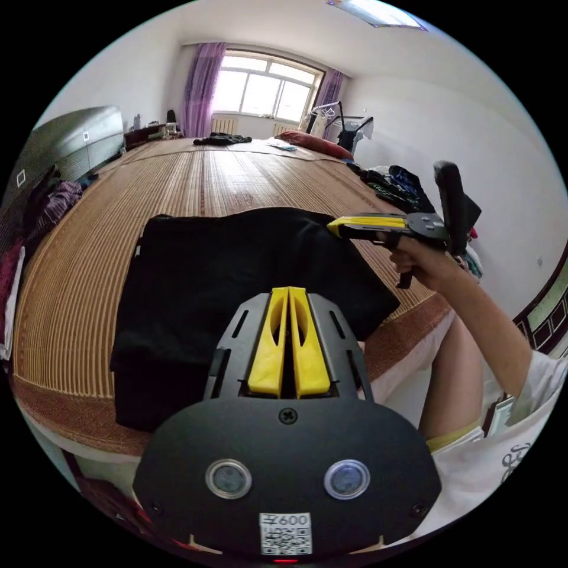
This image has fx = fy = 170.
the point at x=401, y=339 minus the point at x=277, y=279 depth: 51 millimeters
the point at x=380, y=349 to the point at x=191, y=360 dist: 308 millimeters
the black sweatpants located at x=236, y=278 distance to camera: 234 millimeters
